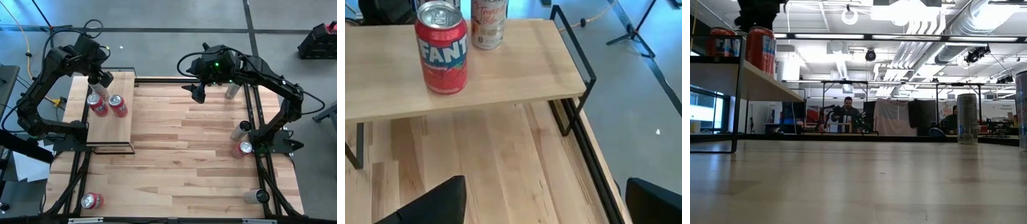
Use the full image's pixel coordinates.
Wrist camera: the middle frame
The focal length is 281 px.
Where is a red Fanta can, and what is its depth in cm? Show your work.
Location: (443, 48)
Opposite edges: (418, 47), (467, 47)
Size in pixels = 467 - 418 = 49 px
Real size: about 6.1 cm
Distance = focal length * real size / size in pixels = 281 * 6.1 / 49 = 35.0 cm
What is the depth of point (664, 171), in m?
1.663
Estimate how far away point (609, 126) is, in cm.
178.1
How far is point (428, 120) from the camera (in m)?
0.573
